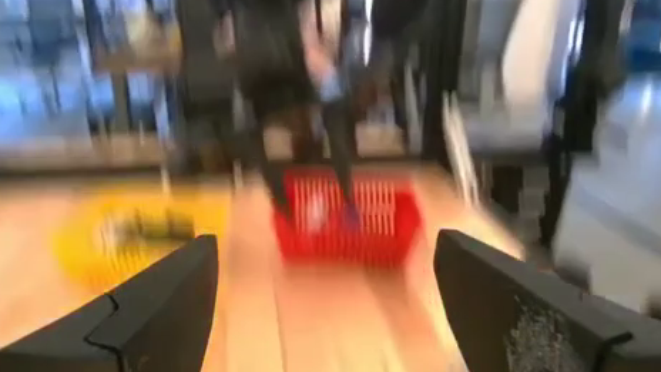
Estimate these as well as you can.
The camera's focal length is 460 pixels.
viewer distance to the surface at x=348, y=342:
15 in
additional distance the surface at x=99, y=228 beyond the surface at x=462, y=301:
15 in
viewer distance to the surface at x=460, y=183:
26 in
depth order the surface at x=490, y=362 vs the surface at x=597, y=64 - farther:
The surface at x=597, y=64
the surface at x=654, y=280 distance to camera:
77 in
